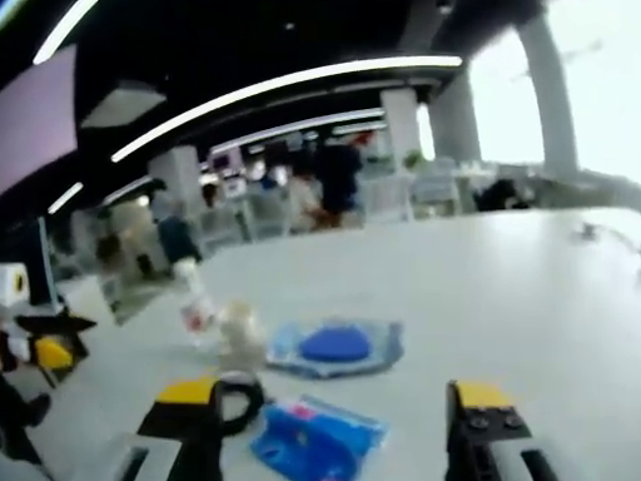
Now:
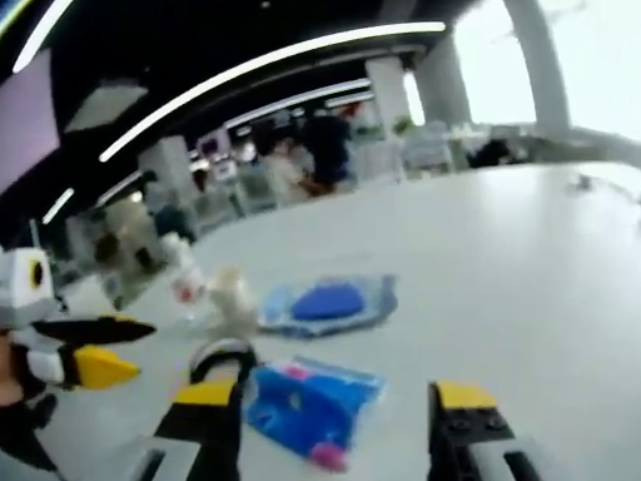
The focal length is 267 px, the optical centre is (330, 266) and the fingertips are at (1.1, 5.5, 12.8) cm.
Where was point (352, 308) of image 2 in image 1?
[359, 353]
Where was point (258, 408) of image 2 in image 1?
[265, 442]
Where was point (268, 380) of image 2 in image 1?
[276, 417]
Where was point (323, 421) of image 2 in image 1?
[328, 459]
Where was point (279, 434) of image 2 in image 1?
[286, 468]
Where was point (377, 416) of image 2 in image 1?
[381, 459]
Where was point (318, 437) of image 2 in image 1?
[324, 474]
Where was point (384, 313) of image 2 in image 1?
[390, 361]
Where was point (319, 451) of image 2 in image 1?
out of view
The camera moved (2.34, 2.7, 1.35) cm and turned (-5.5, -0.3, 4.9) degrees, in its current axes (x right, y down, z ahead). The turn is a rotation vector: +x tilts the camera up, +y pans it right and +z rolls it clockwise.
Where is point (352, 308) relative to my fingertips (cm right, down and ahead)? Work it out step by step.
In image 1: (359, 353)
Lens distortion: too large to triangulate
Depth by eye ≈ 37.4 cm
Right of the camera = (x - centre x) · depth / focal length = (352 - 330) · 37.4 / 267 = 3.1 cm
Down from the camera = (y - centre y) · depth / focal length = (308 - 266) · 37.4 / 267 = 5.9 cm
From the fingertips = (right, down, depth) - fingertips = (3.1, 5.9, 37.4) - (1.1, 5.5, 12.8) = (2.0, 0.4, 24.6) cm
Between the fingers? no
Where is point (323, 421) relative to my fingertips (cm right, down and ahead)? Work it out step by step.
In image 1: (328, 459)
Lens distortion: too large to triangulate
Depth by eye ≈ 22.3 cm
Right of the camera ≈ -0.6 cm
Down from the camera ≈ 14.7 cm
From the fingertips = (right, down, depth) - fingertips = (-0.6, 14.7, 22.3) - (1.1, 5.5, 12.8) = (-1.7, 9.2, 9.5) cm
Between the fingers? no
